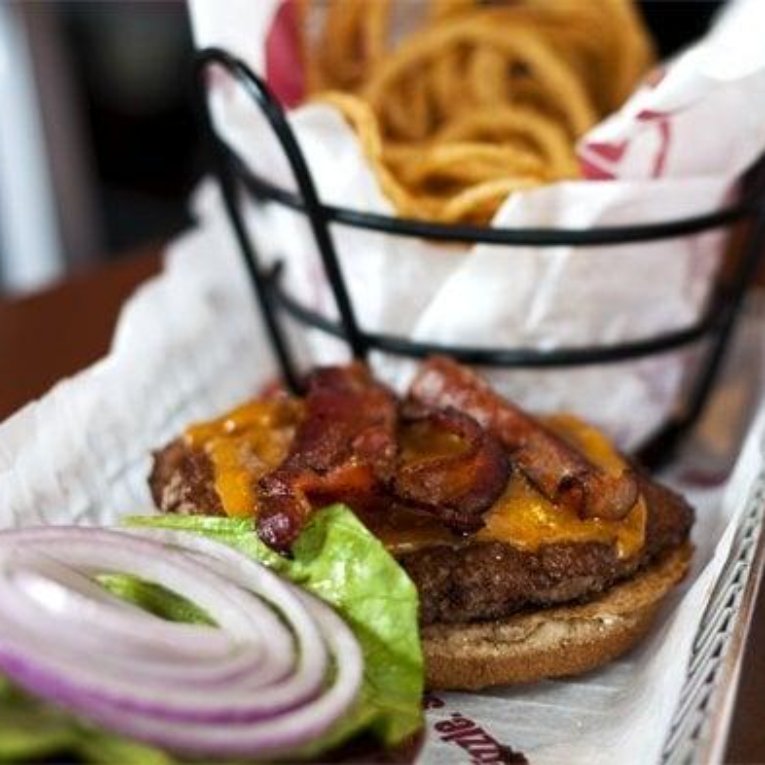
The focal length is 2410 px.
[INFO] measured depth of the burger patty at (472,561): 488 mm.
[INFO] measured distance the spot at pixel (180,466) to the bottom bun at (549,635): 89 mm.
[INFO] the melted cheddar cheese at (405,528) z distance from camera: 491 mm.
